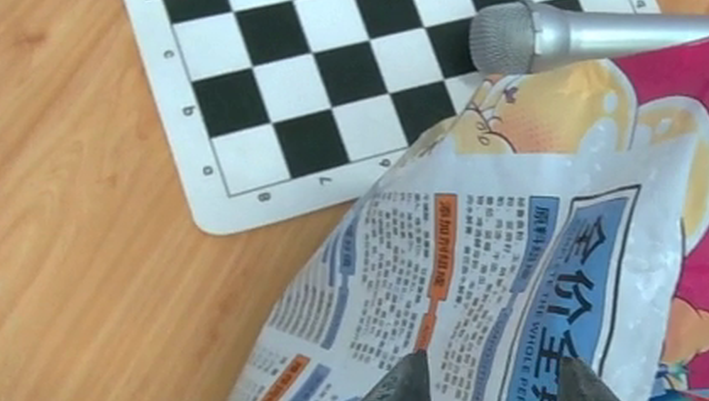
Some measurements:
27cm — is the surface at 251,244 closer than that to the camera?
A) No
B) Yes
A
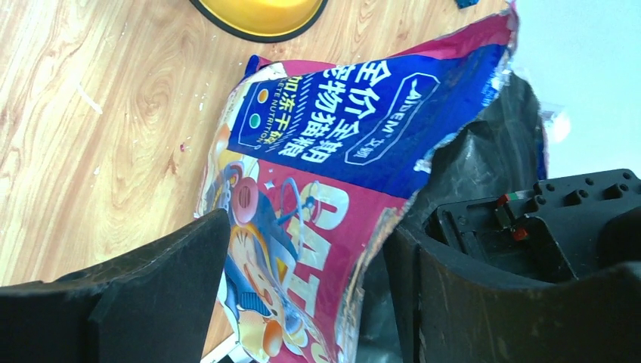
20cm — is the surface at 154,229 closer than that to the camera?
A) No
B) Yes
A
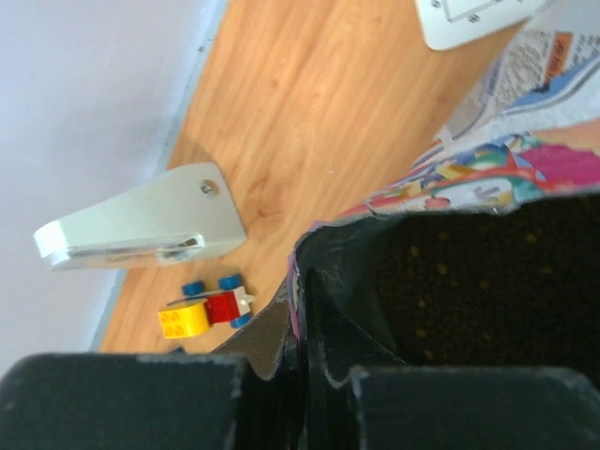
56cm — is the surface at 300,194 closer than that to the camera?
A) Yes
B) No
A
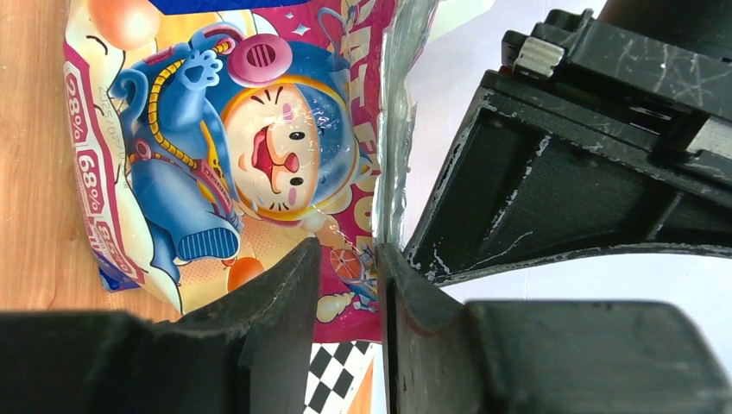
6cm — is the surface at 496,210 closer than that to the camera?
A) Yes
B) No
B
